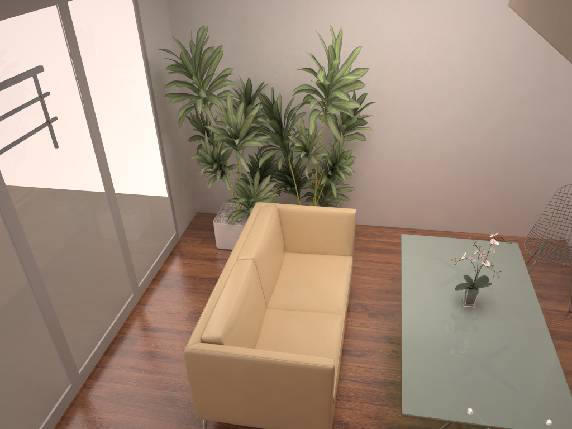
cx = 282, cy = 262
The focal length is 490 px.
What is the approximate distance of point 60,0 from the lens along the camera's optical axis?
3005 mm

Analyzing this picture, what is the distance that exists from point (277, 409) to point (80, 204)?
6.32 ft

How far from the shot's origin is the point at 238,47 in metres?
4.56

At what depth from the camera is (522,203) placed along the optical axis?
491cm

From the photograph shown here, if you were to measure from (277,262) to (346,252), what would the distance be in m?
0.65

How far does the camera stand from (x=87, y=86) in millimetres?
3356

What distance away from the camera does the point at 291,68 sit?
458 centimetres

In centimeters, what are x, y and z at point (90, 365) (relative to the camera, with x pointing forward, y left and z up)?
(371, 145, -78)

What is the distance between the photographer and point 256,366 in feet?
9.10

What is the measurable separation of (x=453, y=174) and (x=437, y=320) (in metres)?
2.12

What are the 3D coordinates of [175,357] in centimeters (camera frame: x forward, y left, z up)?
(385, 83, -74)

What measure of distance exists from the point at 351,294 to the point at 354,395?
1.13m

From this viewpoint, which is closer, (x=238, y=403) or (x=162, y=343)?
(x=238, y=403)

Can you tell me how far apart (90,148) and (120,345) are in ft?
5.11

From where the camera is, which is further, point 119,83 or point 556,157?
point 556,157

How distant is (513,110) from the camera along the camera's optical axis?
442 cm

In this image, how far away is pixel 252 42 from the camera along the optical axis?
4.51 metres

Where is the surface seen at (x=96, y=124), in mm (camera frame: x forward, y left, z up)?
(3503, 1321, 977)

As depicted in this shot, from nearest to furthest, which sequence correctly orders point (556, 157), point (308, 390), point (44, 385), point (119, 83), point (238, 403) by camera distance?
point (308, 390), point (238, 403), point (44, 385), point (119, 83), point (556, 157)

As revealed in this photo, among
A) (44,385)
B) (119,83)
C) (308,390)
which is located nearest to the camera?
(308,390)

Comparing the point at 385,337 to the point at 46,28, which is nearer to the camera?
the point at 46,28

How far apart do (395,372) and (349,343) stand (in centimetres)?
44

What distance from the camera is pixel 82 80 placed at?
3.30m
